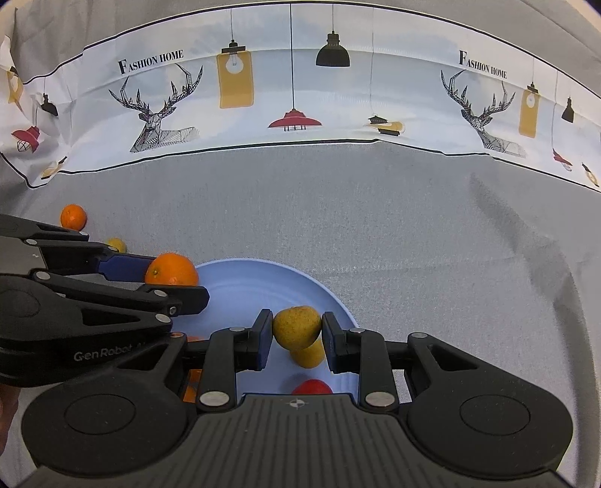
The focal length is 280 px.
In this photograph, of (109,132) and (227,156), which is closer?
(227,156)

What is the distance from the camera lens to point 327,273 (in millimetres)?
260

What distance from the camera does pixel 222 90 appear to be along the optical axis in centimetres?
42.5

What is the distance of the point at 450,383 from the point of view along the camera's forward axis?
0.058m

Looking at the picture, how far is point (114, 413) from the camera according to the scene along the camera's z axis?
0.146 feet

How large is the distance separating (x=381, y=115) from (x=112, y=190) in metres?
0.439

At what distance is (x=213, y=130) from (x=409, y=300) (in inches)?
14.56

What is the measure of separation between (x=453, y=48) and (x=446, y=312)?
1.512 ft

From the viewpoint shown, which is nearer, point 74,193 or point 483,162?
point 74,193

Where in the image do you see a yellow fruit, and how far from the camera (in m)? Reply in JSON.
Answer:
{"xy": [296, 326], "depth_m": 0.131}

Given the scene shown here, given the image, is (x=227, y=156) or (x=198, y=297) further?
(x=227, y=156)

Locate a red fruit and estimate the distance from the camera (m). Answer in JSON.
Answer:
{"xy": [311, 387], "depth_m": 0.178}

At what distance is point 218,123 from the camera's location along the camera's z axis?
411mm

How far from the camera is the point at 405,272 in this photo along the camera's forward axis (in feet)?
0.852

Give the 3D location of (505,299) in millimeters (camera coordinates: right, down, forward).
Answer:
(219, 51, 235)

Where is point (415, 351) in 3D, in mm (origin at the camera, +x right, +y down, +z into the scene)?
(37, 32, 80)

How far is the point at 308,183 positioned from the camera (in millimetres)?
326

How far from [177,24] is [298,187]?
0.371 metres

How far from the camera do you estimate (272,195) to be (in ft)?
1.038
